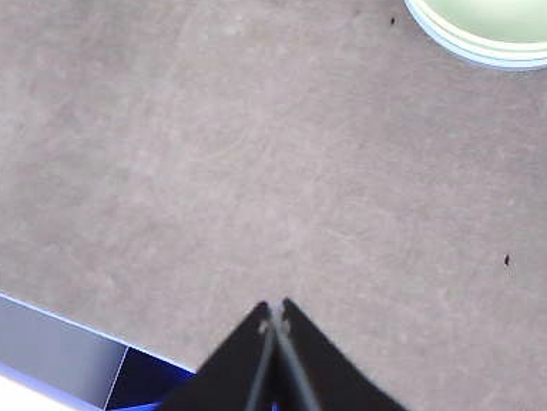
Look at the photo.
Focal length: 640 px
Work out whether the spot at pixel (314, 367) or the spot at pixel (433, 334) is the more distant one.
The spot at pixel (433, 334) is the more distant one.
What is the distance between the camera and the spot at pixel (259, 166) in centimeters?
That's 42 cm.
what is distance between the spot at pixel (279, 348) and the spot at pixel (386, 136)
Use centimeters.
About 30 cm.
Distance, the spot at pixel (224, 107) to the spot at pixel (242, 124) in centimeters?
Just about 2 cm.
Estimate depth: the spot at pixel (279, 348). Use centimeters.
Close to 11 cm.
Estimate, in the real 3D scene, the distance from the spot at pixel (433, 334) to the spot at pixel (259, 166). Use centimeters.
I get 15 cm.
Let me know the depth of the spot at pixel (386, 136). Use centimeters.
About 40 cm from the camera.
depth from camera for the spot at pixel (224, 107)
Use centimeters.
43 cm from the camera.
